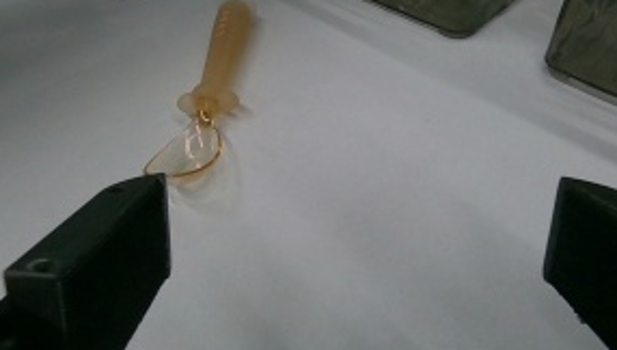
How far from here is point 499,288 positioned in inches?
5.64

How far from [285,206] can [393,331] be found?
59 mm

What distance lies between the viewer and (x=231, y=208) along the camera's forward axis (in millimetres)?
174

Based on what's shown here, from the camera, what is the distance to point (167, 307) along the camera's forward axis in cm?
15.0

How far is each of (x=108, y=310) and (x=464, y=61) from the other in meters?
0.19

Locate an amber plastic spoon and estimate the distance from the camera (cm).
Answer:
(214, 74), 21.6 cm

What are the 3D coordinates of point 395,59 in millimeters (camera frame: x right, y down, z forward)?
(42, -55, 222)

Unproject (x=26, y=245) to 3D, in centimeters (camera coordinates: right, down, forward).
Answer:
(-10.3, 2.6, 17.3)

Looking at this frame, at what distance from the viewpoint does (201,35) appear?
25.4 cm

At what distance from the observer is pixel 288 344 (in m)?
0.14

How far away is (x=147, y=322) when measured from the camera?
0.483ft

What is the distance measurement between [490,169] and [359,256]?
0.201ft

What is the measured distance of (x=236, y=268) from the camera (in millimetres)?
157

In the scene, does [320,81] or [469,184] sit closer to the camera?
[469,184]

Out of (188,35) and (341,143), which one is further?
(188,35)

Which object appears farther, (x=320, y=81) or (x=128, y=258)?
(x=320, y=81)

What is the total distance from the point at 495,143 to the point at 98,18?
0.774 ft

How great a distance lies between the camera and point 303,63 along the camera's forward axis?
22.7 cm
